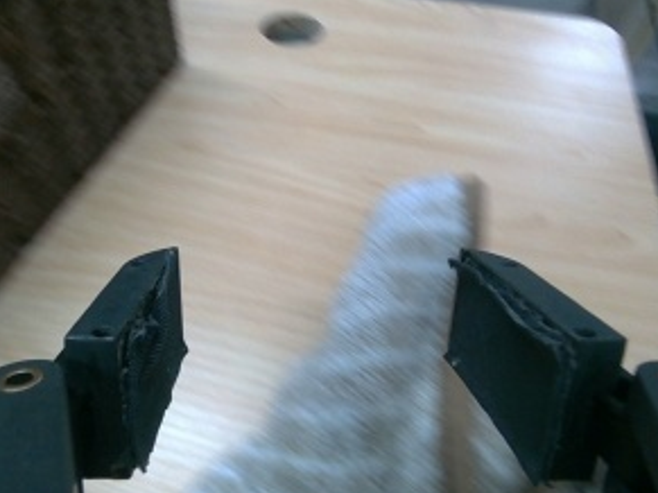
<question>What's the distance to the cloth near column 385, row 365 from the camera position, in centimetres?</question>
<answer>20.7</answer>
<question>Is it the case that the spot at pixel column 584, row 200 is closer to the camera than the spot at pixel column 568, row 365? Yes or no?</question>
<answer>No</answer>
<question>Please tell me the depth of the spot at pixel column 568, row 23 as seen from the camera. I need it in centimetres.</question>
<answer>42.0</answer>
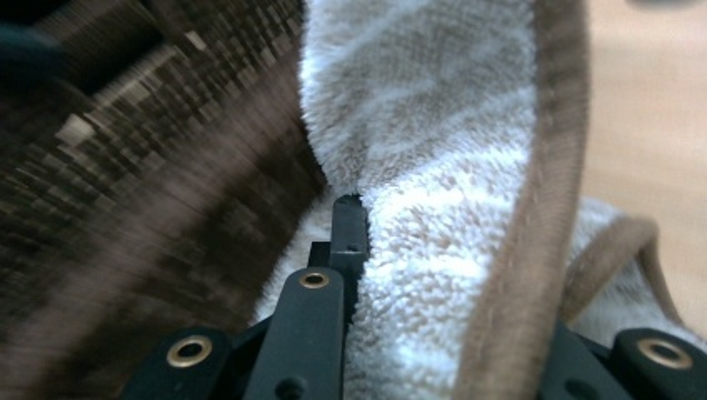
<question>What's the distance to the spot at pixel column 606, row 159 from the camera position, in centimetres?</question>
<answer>19.0</answer>
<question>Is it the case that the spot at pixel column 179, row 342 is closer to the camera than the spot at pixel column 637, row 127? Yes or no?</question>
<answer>Yes</answer>
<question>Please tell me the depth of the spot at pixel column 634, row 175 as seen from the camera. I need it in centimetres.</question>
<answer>17.9</answer>
